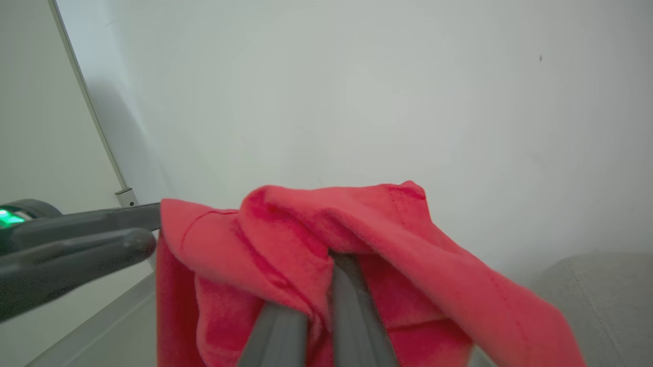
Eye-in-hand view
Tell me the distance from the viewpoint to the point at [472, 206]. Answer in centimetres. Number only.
49.9

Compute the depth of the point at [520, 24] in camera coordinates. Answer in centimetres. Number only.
35.4

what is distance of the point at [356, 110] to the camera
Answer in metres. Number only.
0.511

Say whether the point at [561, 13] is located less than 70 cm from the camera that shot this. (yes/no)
yes

